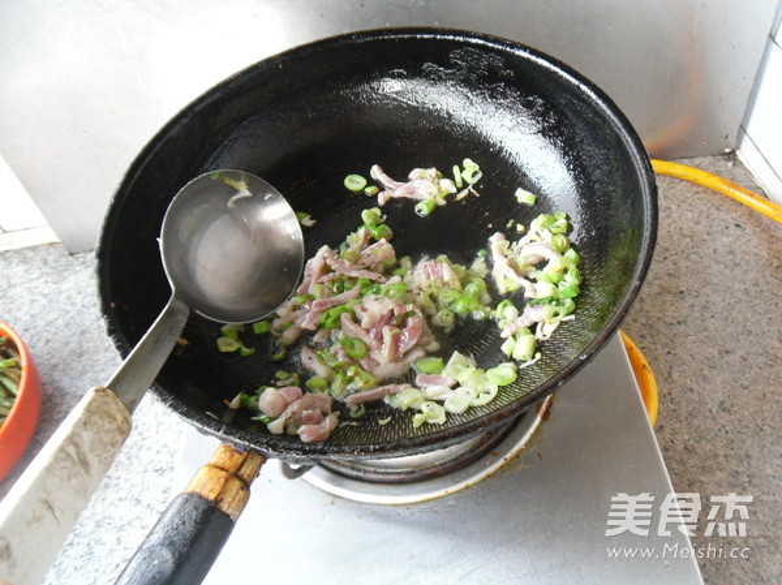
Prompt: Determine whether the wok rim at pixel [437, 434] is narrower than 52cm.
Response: yes

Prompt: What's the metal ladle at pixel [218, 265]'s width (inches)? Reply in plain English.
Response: The physical width of the metal ladle at pixel [218, 265] comes out to 3.7in.

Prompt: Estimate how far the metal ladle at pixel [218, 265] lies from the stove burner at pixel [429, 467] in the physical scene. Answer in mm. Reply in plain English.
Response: The distance separating the stove burner at pixel [429, 467] and the metal ladle at pixel [218, 265] is roughly 194mm.

